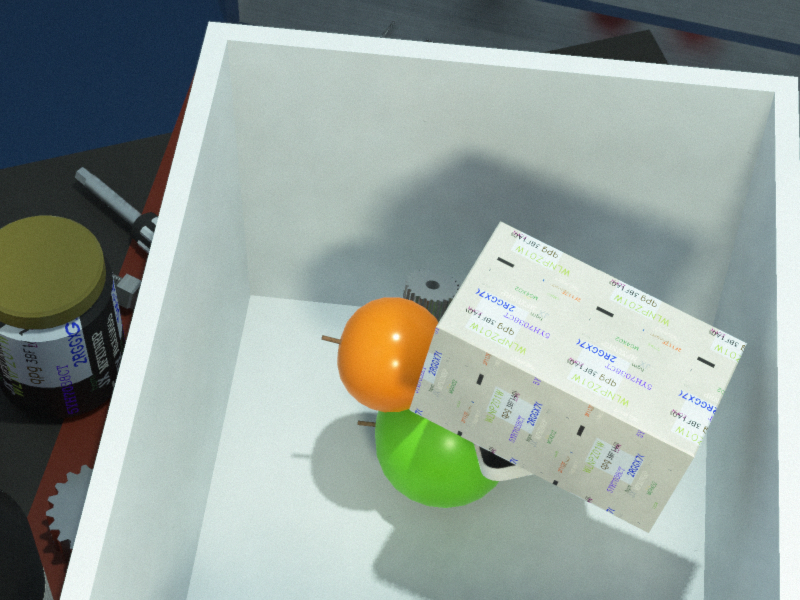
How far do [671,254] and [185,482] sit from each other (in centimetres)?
30.1

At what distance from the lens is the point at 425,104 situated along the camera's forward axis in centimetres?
92.3

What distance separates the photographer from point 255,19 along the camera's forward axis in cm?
221.5

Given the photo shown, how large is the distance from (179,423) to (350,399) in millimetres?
174

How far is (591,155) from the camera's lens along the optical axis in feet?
3.08

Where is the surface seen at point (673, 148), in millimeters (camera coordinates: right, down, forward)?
(143, -79, 927)

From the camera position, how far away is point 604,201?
96.8 centimetres

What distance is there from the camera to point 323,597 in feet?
3.14

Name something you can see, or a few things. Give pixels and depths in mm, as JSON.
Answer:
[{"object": "box", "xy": [575, 376], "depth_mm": 797}]

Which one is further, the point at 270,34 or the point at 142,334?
the point at 270,34

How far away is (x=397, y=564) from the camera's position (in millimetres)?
968

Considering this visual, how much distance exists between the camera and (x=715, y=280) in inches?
39.82

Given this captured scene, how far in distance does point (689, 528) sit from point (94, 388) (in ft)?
1.13

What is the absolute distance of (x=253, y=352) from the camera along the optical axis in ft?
3.45

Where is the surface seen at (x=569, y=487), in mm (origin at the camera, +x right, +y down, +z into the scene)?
(81, 89, 846)

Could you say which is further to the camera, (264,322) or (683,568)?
(264,322)

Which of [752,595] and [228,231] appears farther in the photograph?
[228,231]

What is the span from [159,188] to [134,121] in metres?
1.03
